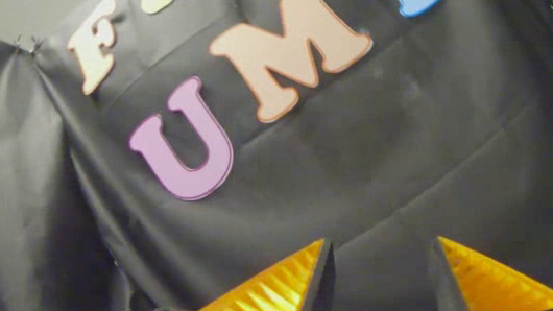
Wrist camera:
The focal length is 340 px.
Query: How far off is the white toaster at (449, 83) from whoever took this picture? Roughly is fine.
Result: not found
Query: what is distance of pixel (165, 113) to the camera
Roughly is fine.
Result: 95 cm
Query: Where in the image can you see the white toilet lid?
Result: not in the image
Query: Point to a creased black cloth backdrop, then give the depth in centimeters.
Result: (395, 144), 73 cm
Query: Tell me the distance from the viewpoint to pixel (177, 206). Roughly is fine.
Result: 90 cm
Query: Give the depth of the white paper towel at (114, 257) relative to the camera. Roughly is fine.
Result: white paper towel not found
